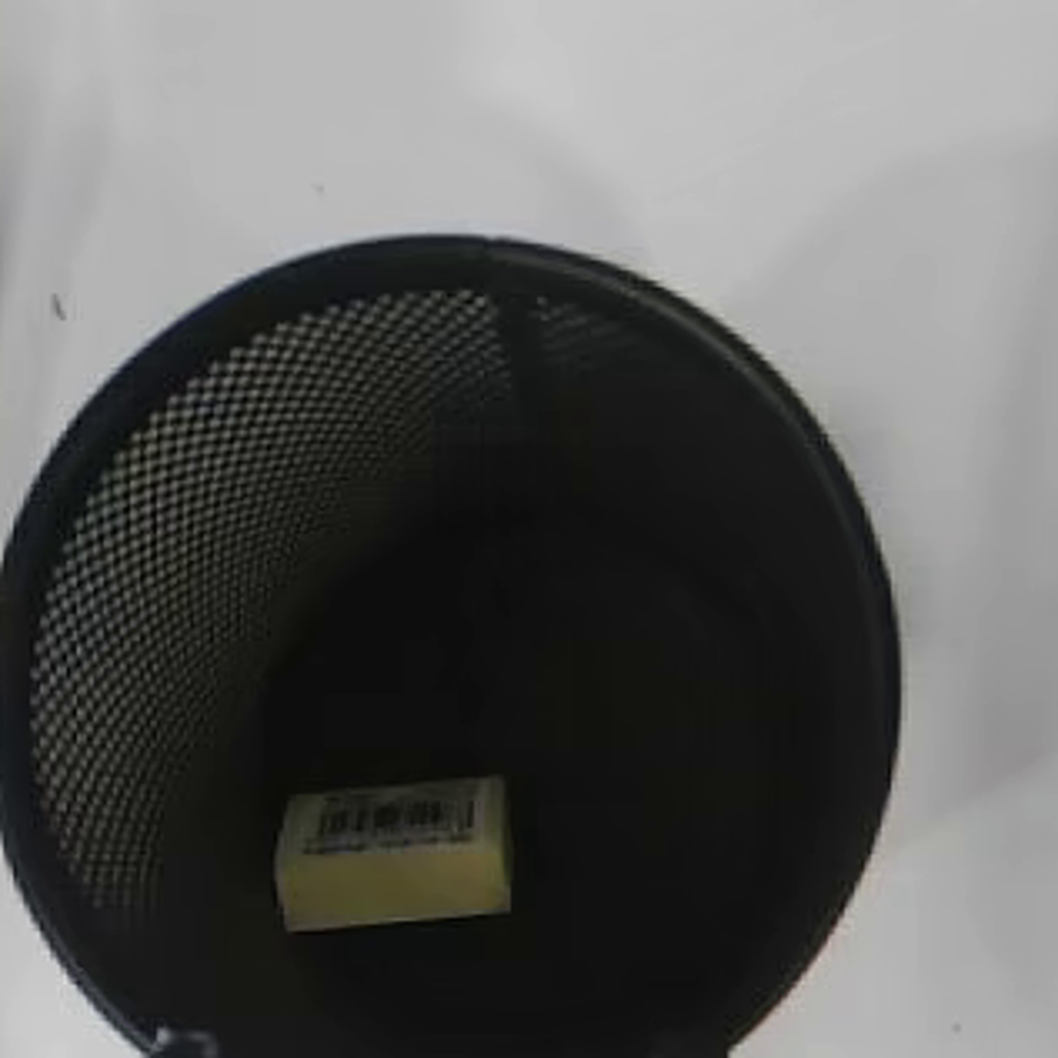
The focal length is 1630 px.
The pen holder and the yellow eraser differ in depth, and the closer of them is the pen holder.
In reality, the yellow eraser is 32 mm wide.
